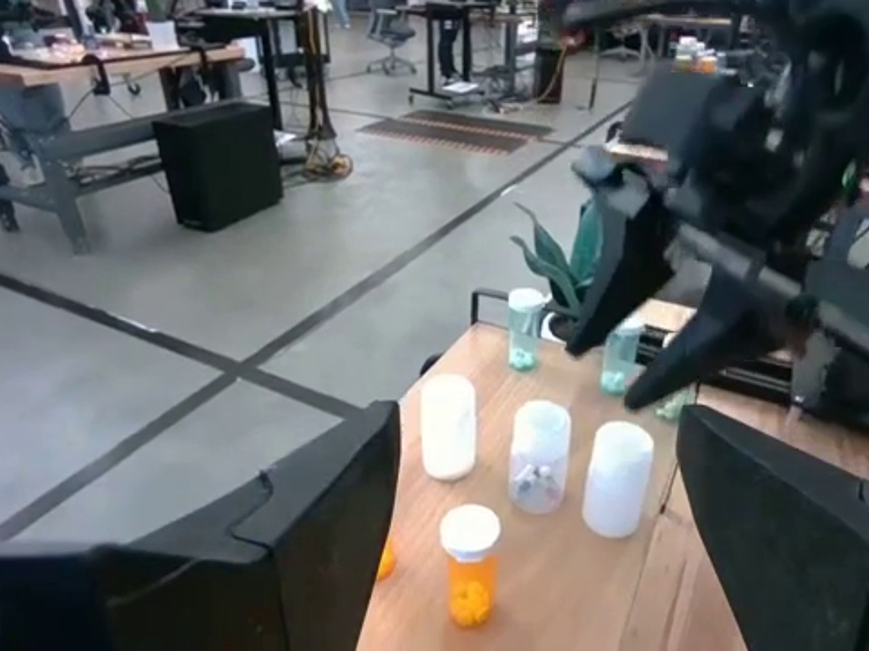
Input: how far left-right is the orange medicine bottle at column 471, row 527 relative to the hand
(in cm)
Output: left 2.2
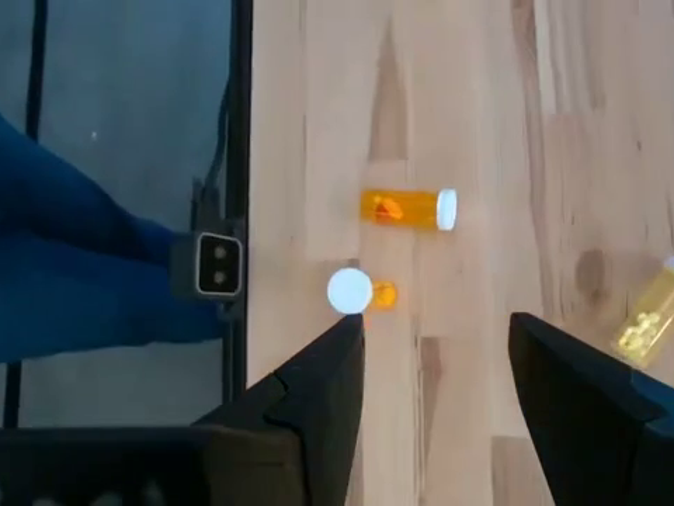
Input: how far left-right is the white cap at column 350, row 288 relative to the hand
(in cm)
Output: left 4.0
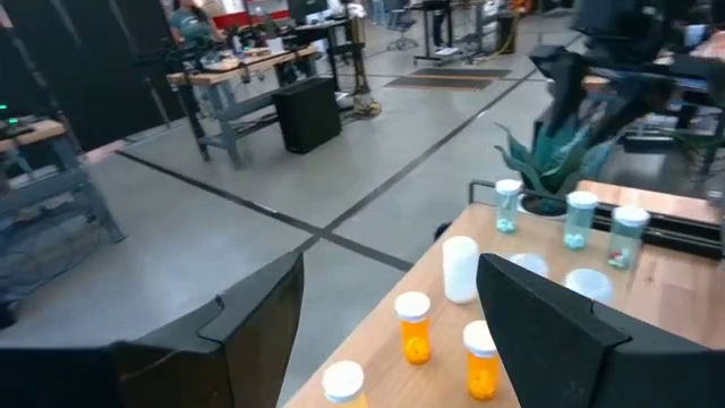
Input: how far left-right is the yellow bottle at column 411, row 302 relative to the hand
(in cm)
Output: right 2.6
